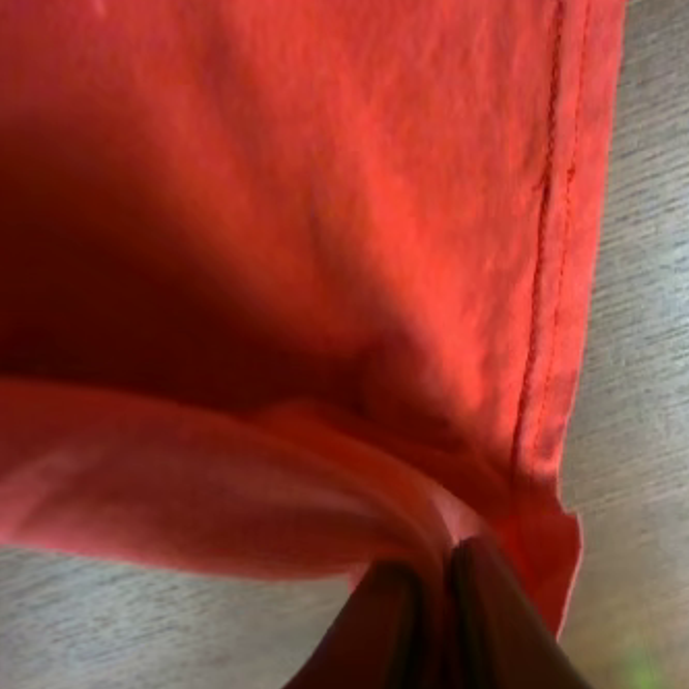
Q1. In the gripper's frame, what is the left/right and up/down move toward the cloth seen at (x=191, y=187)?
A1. left 2.2 inches; up 1.4 inches

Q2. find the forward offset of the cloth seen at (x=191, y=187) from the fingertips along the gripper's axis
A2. 3.2 inches

